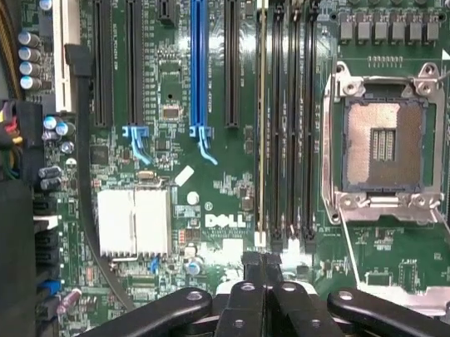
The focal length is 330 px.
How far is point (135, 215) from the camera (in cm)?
20.6
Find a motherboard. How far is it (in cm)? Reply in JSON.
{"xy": [172, 85], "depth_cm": 20.9}
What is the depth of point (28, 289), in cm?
18.8
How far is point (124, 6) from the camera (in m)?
0.20
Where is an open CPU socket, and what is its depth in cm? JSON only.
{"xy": [384, 140], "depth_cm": 20.6}
